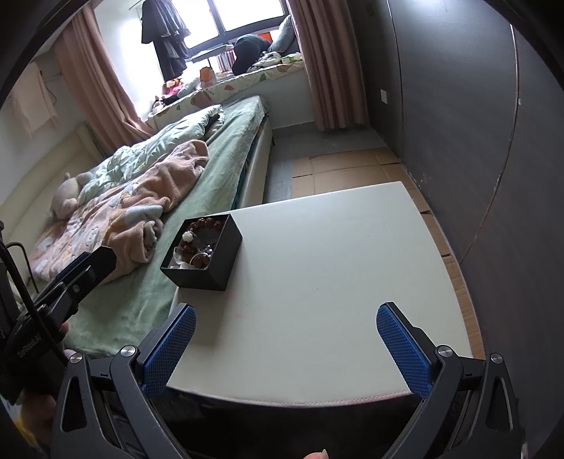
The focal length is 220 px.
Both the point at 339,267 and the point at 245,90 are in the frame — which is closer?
the point at 339,267

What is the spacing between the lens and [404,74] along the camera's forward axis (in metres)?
0.684

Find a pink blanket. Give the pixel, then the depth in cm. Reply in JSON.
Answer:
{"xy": [141, 201], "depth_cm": 49.0}

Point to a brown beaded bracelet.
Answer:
(206,223)

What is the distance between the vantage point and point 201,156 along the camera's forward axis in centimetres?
71.2

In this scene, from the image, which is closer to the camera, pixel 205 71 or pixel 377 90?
pixel 377 90

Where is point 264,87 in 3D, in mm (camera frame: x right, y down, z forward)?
(-165, -1228, 1397)

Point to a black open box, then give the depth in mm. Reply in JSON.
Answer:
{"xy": [214, 263], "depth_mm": 303}

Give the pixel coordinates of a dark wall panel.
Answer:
(493,141)

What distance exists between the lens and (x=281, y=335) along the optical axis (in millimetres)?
262

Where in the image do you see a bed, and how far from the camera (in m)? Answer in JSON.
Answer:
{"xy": [226, 165], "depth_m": 0.677}

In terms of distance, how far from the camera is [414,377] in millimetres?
62

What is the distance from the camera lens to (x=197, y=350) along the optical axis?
0.269m

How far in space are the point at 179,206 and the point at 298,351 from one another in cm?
48.8

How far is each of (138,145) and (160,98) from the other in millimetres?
1297

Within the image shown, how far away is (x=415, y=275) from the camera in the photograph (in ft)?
0.845

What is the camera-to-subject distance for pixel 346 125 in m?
1.500

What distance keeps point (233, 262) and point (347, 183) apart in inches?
37.35

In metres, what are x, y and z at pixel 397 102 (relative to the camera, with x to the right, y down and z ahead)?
(0.618, -0.777, 0.896)

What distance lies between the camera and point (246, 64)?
4.608 ft

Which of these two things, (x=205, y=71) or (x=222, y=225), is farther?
(x=205, y=71)

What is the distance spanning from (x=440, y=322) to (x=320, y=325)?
156mm

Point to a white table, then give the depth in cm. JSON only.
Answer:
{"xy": [317, 283], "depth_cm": 29.9}
